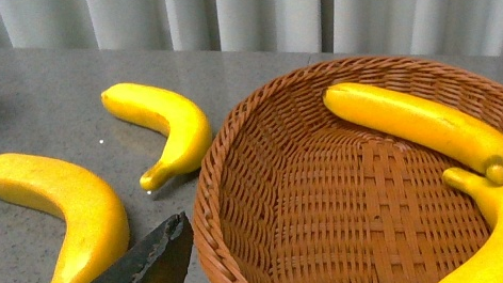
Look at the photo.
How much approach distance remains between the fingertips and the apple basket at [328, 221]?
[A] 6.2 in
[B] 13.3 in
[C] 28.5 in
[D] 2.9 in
A
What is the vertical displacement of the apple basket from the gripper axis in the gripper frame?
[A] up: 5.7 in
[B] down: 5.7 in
B
